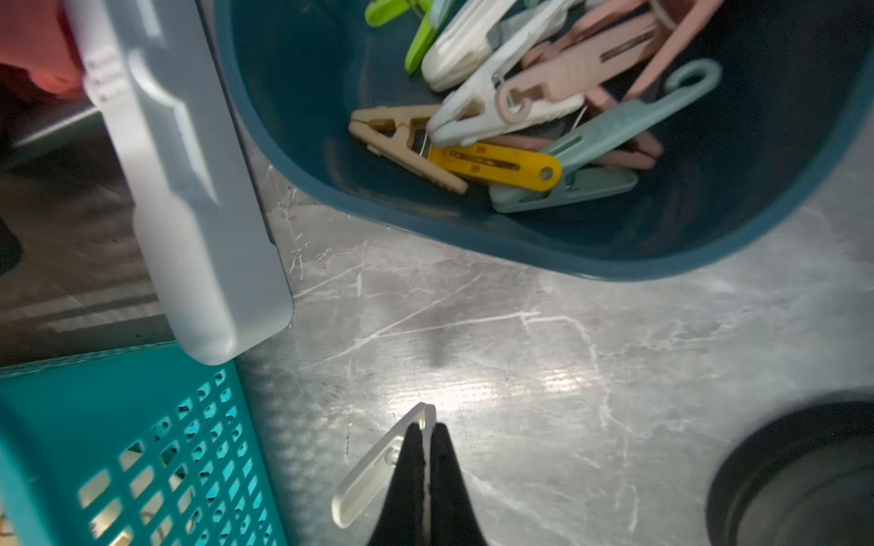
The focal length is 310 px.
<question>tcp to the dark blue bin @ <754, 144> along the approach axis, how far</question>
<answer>It's 27 mm.</answer>
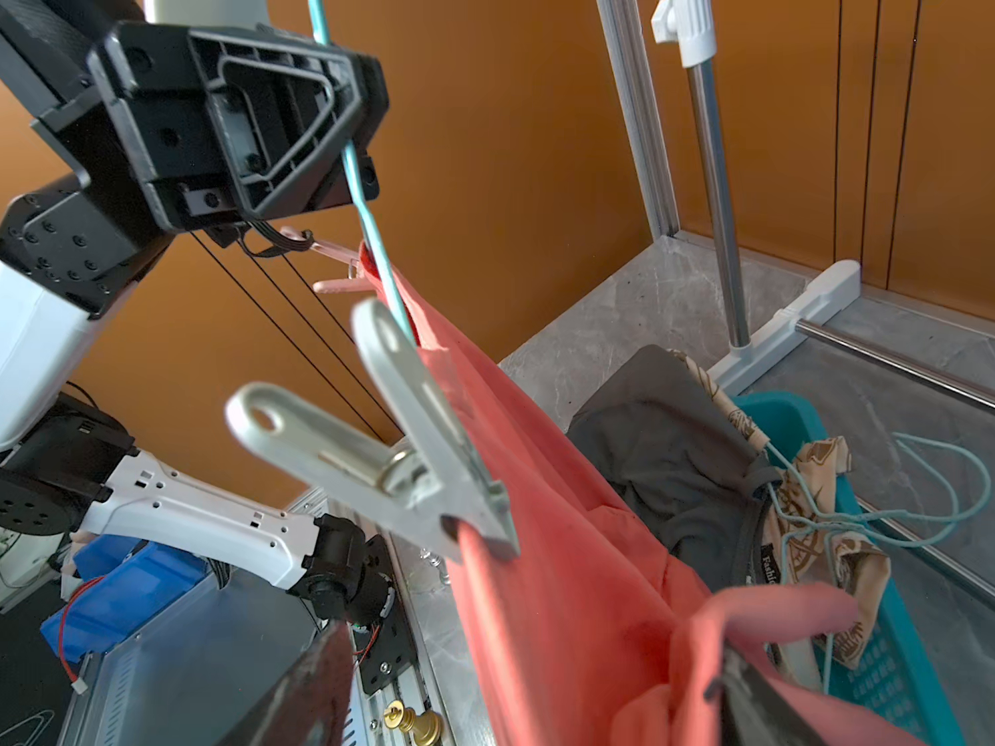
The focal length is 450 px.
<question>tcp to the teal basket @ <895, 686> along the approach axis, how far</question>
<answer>It's 122 mm.</answer>
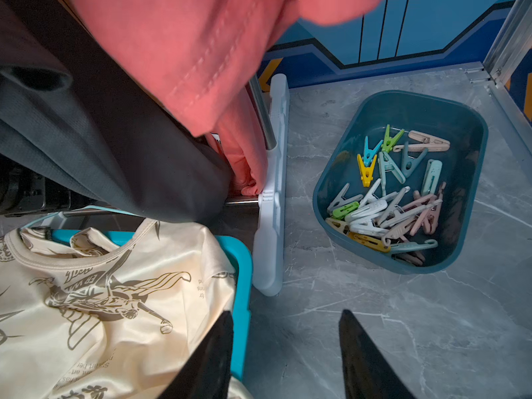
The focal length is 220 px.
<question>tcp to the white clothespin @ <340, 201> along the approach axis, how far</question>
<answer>It's 228 mm.</answer>
